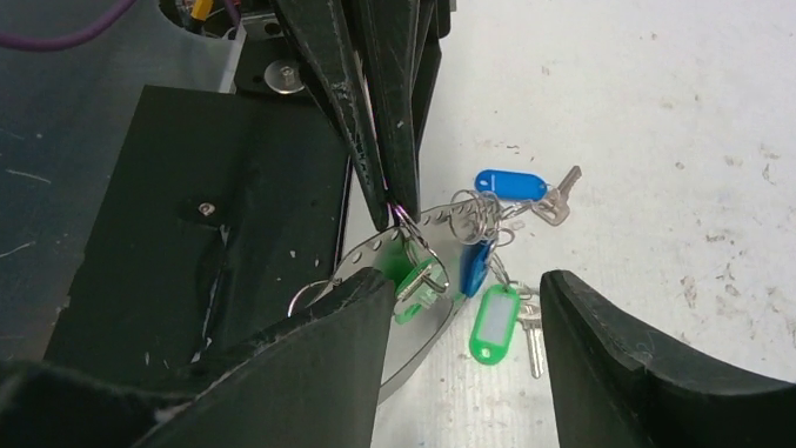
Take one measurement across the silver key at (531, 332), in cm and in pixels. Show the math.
Physical size ~ 4.4 cm
Edge pixels: (526, 303), (539, 377)
Size in the image = sqrt((539 - 526)**2 + (377 - 303)**2) = 75 px
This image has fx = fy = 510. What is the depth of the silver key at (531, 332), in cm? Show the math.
Depth = focal length * physical size / size in the image = 510 * 4.4 / 75 = 29.9 cm
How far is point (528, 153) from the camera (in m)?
0.37
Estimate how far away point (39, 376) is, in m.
0.04
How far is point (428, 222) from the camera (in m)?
0.17
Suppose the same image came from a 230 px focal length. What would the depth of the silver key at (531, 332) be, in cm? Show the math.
Depth = focal length * physical size / size in the image = 230 * 4.4 / 75 = 13.5 cm
